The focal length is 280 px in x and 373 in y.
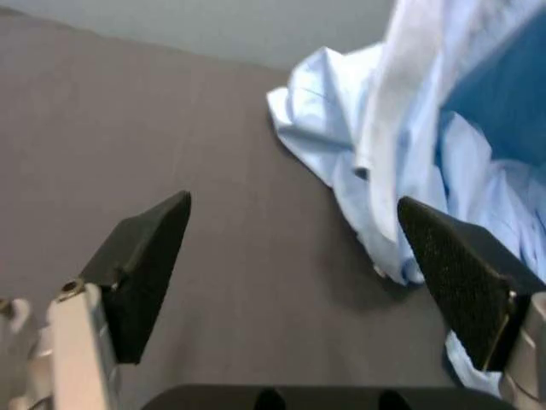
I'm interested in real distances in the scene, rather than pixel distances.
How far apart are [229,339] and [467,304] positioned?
0.139 metres

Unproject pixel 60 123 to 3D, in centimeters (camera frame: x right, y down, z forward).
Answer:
(-21.7, -6.4, 28.2)

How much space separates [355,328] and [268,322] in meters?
0.066

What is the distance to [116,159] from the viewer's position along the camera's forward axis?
10.41 inches

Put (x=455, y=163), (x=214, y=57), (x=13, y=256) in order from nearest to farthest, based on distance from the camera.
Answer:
(x=13, y=256)
(x=455, y=163)
(x=214, y=57)

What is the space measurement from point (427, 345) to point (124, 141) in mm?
310

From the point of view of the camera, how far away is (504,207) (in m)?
0.272

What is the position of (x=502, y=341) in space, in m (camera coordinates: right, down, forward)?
(0.064, 0.028, 0.076)

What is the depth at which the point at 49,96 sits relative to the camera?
0.311m

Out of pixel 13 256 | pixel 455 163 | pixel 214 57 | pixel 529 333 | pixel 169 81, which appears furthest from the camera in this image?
pixel 214 57

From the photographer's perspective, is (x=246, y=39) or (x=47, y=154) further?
(x=246, y=39)

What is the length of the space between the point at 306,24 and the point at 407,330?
47.4cm

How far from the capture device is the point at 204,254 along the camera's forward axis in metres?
0.218

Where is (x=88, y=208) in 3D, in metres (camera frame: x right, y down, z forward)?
(-0.147, 0.001, 0.222)

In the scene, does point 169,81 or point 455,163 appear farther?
point 169,81

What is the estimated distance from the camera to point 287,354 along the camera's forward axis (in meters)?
0.186

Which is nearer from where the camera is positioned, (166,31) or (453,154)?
(453,154)

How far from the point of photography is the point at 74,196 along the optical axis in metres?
0.226

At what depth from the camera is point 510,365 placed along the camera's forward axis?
2.93 inches

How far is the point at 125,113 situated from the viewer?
0.318 meters

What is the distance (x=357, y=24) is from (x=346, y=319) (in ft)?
1.635

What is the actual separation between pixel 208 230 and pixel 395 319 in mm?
160

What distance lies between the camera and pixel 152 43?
1.622 feet
